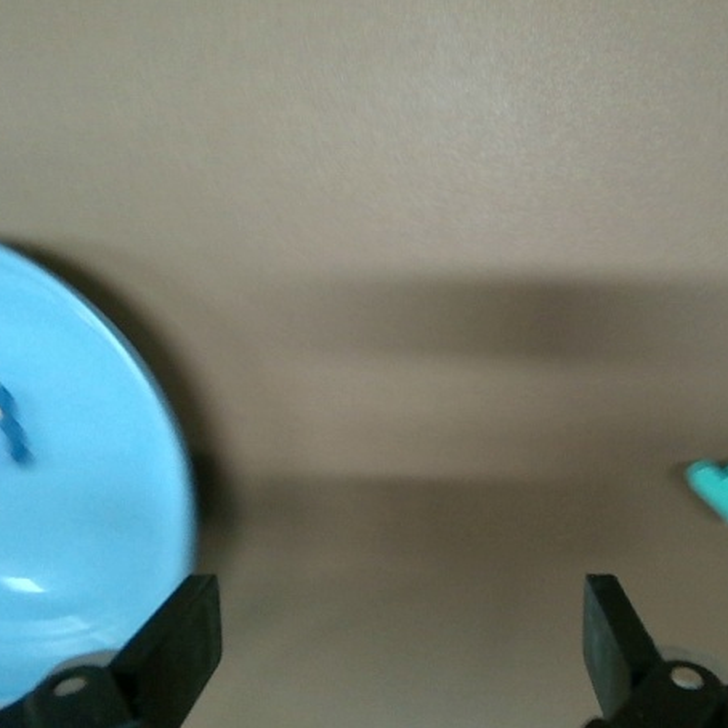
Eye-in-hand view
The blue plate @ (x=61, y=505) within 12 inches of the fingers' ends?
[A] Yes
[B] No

A

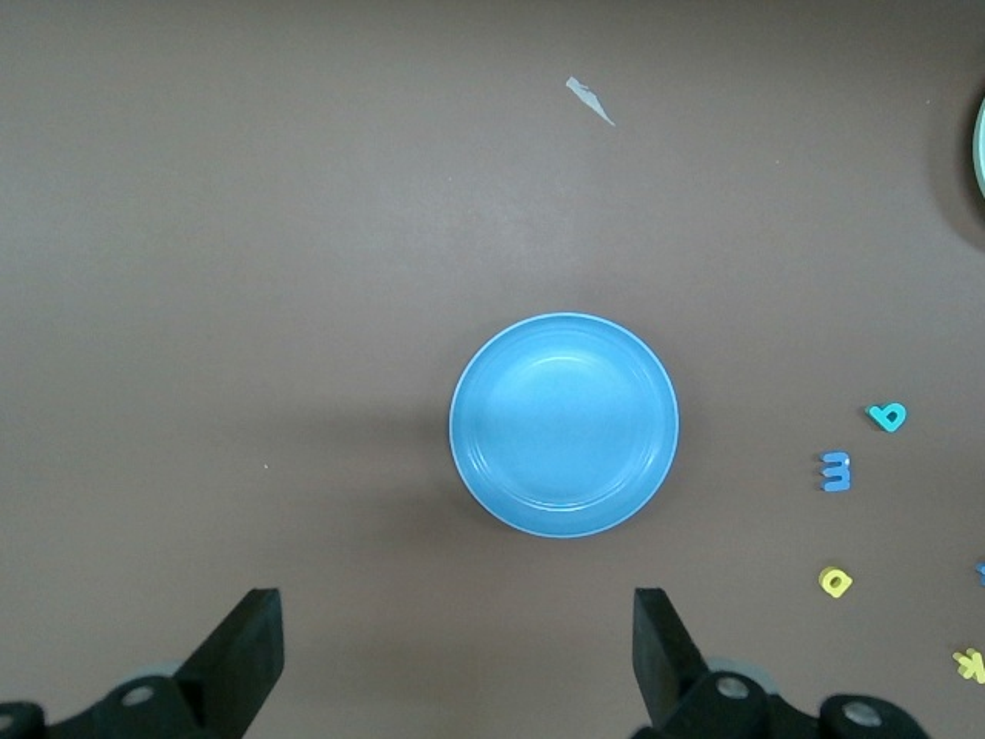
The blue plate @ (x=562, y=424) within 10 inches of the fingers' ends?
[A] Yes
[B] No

B

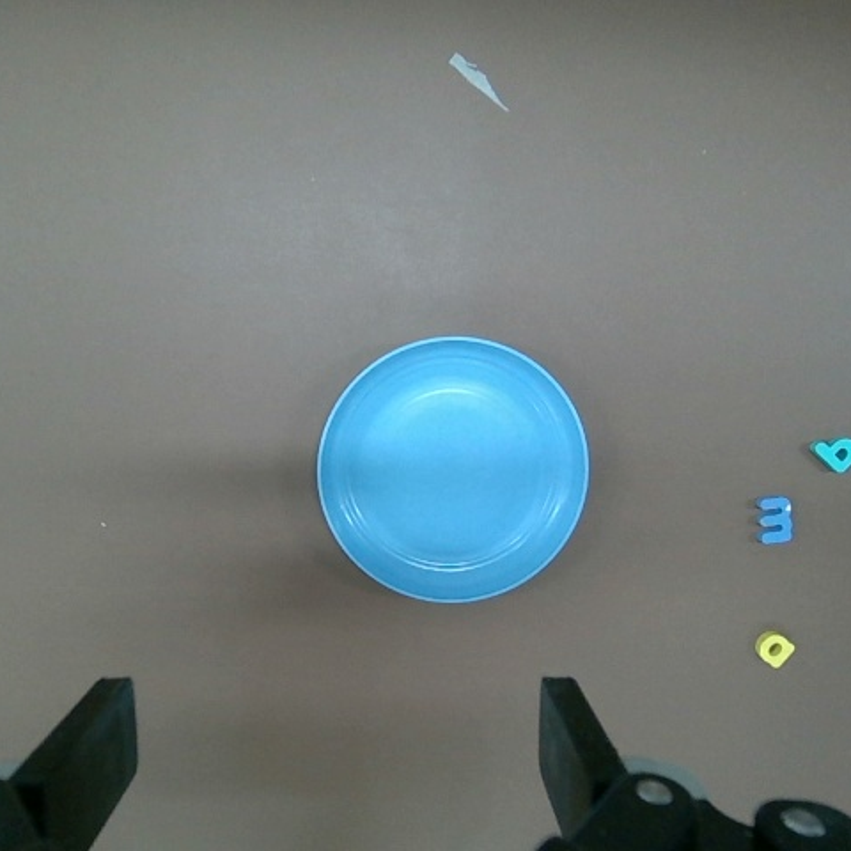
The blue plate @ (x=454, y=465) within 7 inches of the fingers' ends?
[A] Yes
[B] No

B

